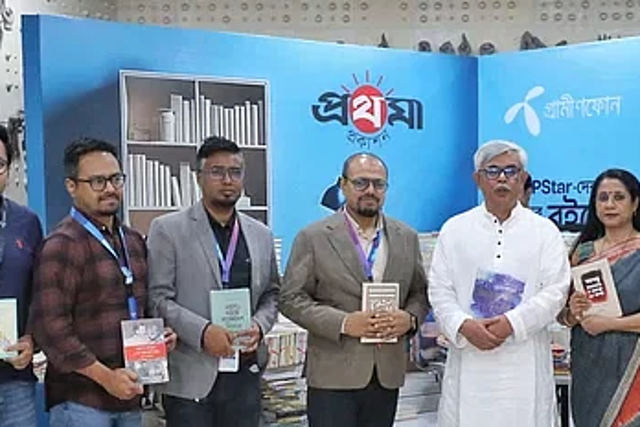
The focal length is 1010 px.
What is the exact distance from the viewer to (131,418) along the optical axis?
11.9ft

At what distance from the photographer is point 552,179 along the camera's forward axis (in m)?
5.95

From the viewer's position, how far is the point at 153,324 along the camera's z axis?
352cm

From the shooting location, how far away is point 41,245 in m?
3.51

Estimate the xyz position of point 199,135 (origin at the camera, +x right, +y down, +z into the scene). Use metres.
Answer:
(-0.65, -0.43, 5.80)

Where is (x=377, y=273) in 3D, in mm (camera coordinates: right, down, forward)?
(225, 230, 3872)

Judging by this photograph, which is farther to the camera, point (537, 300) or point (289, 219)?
point (289, 219)

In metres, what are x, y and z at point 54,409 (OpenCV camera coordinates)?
(-0.89, 0.66, 3.50)

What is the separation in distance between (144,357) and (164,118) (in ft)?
8.32

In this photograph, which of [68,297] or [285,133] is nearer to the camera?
[68,297]

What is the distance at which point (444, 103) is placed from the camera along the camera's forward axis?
20.5ft

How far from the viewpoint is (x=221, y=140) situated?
3.84 m

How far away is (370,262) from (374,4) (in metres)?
5.05

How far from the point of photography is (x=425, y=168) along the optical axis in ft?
20.2

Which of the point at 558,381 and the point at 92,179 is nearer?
the point at 92,179

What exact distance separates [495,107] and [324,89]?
43.1 inches

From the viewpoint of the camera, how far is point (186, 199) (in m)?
5.86

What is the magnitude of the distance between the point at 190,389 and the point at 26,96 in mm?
2319

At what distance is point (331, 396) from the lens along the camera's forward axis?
379cm

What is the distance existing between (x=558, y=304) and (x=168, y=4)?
597 centimetres

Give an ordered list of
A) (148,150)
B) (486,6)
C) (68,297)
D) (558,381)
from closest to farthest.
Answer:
(68,297) < (558,381) < (148,150) < (486,6)

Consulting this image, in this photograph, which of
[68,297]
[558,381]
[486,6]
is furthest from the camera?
[486,6]

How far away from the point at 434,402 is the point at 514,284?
256cm
